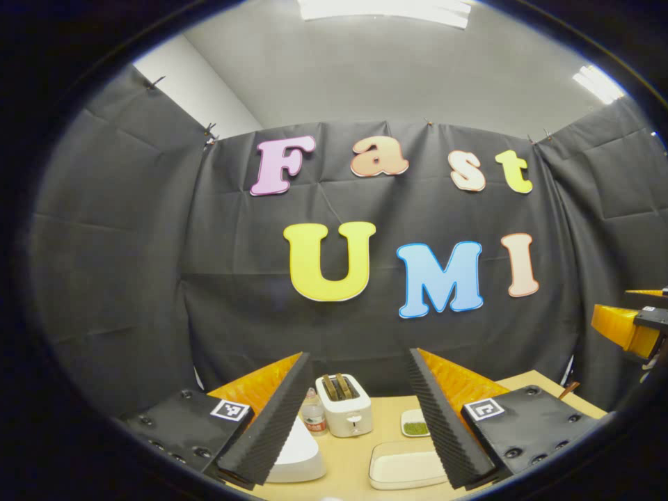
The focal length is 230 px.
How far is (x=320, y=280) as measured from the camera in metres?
0.86

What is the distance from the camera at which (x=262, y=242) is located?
2.984 feet

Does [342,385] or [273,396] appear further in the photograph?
[342,385]

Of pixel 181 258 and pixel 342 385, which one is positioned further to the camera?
pixel 181 258

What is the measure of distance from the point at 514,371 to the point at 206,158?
2.10m

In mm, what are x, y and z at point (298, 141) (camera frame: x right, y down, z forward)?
(-189, -614, 979)

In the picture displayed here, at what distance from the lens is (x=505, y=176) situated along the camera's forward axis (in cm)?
82.3

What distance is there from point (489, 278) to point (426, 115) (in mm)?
2139

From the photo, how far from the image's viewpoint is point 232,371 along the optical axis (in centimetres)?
82.3

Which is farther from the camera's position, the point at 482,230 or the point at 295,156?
the point at 295,156

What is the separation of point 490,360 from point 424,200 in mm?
895

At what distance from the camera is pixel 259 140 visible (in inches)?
39.80

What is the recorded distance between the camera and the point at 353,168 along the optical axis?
3.054 feet

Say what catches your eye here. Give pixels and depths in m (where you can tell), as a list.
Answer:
- toaster (344,410): 0.461 m
- table (349,459)
- rice cooker (296,456)

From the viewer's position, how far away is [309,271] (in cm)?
86.7

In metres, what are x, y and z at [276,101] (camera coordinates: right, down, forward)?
(-0.714, -1.908, 1.921)

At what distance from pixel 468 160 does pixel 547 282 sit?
0.81m

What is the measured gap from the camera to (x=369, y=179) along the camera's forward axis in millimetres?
908
